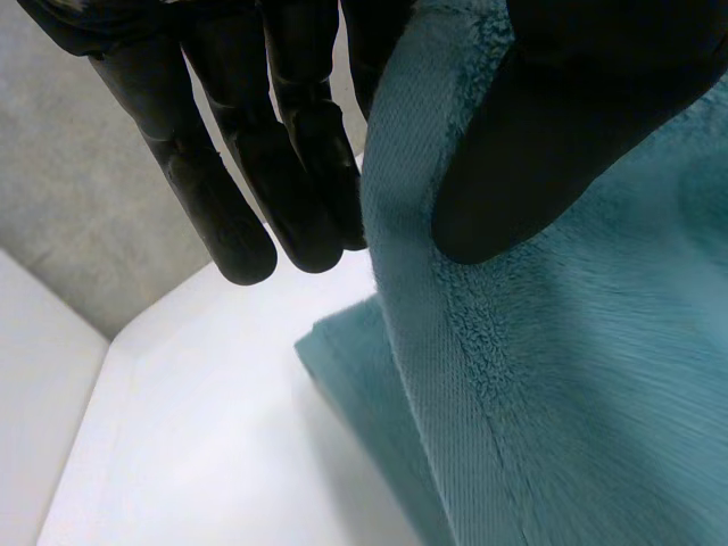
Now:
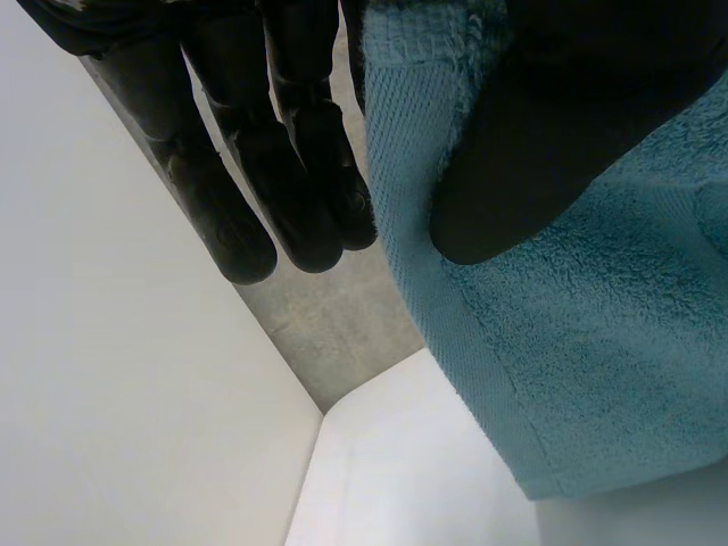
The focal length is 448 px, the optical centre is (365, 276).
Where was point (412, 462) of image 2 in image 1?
[185, 372]
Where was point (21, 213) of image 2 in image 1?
out of view
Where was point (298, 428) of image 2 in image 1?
[76, 360]
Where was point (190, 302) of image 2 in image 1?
out of view
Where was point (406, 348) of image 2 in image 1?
[191, 265]
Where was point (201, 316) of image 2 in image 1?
out of view
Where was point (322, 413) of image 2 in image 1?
[108, 340]
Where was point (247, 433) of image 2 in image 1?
[1, 377]
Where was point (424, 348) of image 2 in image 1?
[210, 263]
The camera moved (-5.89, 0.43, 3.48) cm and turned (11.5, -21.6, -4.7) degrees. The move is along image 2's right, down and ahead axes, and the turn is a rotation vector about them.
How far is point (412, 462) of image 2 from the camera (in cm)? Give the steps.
Same point in image 1: (185, 372)
Lens distortion: small
Without the rotation = (185, 372) rotated by (-11.5, 21.6, 4.7) degrees = (347, 452)
Parallax in x = 347 − 412 = -65 px
Pixels from centre = 347 − 365 = -18 px
Depth = (focal length × move right − pixels from centre × move ahead) ÷ parallax = (448 × (-5.89) − (-18) × 3.48) ÷ (-65) = (-2638.72 − (-62.64)) ÷ (-65) = -2576.08 ÷ (-65) = 39.6 cm
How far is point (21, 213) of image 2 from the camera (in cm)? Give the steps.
Same point in image 1: out of view, so can't triangulate
Estimated depth ≈ 36.5 cm
